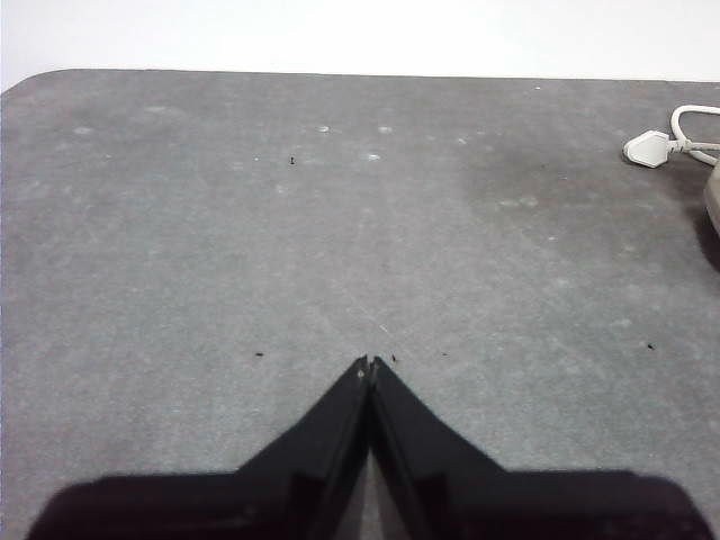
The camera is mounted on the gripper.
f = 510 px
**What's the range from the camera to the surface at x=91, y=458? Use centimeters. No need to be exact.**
Maybe 22 centimeters.

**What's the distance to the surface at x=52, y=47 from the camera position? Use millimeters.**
It's 629 millimeters away.

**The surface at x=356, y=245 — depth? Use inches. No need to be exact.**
Estimated at 14 inches.

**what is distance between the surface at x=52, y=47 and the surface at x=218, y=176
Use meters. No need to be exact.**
About 0.39 meters apart.

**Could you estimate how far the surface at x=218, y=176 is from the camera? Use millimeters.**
It's roughly 428 millimeters from the lens.

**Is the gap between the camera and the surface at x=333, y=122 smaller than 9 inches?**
no

